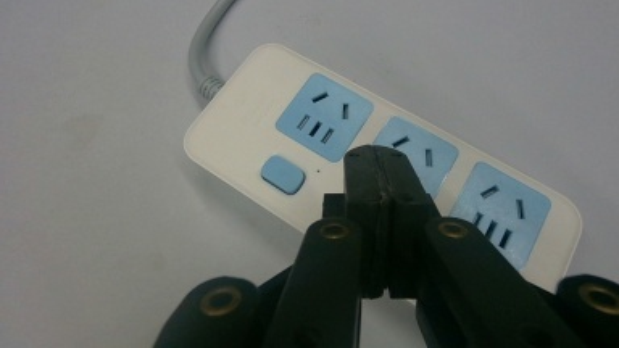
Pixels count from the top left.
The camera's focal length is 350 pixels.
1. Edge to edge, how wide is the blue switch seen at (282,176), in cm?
1.2 cm, roughly.
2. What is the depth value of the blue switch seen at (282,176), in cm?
It's about 14.8 cm away.
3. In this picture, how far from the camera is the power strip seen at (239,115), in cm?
Maybe 16.0 cm.
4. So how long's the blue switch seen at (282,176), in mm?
About 18 mm.
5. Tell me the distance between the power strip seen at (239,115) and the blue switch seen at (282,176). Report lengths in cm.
The distance is about 3.7 cm.
